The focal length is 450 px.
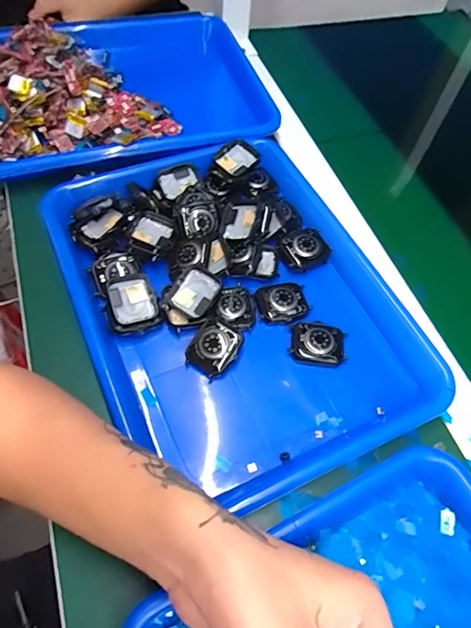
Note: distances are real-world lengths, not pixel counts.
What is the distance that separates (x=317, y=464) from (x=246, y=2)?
1.908ft

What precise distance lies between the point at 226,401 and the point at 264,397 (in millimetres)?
30

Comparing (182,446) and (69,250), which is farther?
(69,250)

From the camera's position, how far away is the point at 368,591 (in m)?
0.209

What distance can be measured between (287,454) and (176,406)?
0.092 m

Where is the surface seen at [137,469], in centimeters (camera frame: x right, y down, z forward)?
(-5.4, 8.6, 24.7)

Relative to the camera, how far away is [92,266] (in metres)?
0.387

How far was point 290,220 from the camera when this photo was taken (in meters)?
0.439

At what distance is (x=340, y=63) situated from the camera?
0.750m

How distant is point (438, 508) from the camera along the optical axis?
31.6 centimetres

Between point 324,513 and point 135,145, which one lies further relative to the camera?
point 135,145

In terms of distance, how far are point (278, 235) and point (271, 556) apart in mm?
283

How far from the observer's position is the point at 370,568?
0.960 ft

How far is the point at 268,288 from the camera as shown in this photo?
40.0 cm

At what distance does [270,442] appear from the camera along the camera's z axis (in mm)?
336

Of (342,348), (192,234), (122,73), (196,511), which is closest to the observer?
(196,511)

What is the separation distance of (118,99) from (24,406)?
13.75 inches

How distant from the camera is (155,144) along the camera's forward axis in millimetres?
458

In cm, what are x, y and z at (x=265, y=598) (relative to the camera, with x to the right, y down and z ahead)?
(1.3, 12.3, 19.3)

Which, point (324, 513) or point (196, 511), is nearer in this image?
point (196, 511)

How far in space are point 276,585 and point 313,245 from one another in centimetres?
28.7

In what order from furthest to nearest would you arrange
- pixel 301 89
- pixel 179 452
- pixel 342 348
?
pixel 301 89
pixel 342 348
pixel 179 452

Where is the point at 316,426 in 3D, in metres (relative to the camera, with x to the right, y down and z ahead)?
(0.062, 0.087, 0.344)
